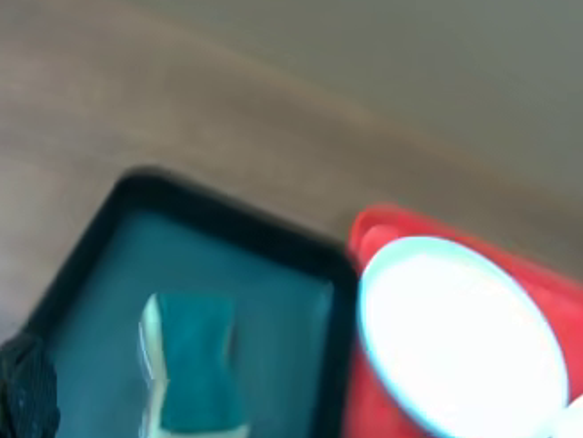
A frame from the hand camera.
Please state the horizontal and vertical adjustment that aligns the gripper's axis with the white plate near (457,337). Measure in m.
right by 0.093, down by 0.269
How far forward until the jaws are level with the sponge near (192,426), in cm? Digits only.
14.5
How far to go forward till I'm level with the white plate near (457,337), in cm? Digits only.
29.3
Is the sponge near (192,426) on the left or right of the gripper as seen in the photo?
left
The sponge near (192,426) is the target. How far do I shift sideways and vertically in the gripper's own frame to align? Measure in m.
left by 0.082, down by 0.195
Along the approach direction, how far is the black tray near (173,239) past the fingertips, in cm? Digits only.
28.5
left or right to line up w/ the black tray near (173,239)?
left
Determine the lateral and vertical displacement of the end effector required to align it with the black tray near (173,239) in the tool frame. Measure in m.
left by 0.126, down by 0.168
